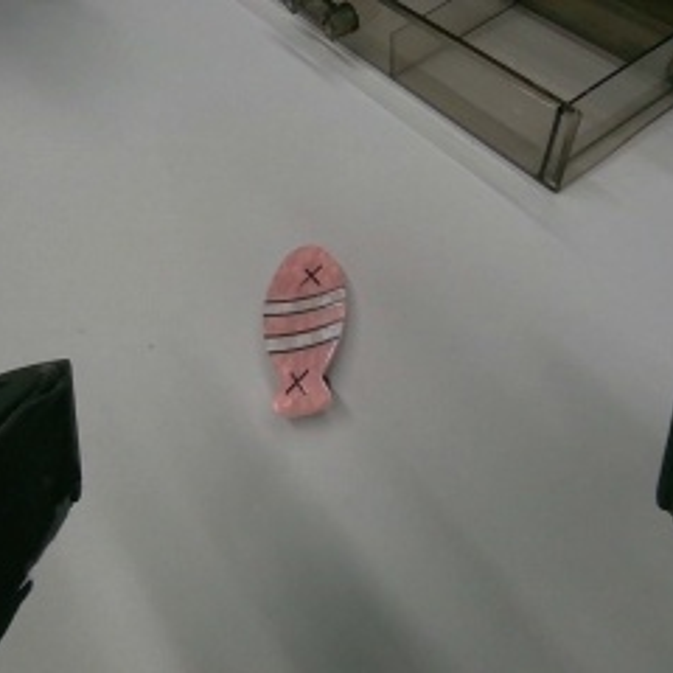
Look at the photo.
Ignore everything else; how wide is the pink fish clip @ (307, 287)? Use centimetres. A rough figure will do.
2 centimetres

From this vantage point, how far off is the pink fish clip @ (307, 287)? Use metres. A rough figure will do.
0.17 metres

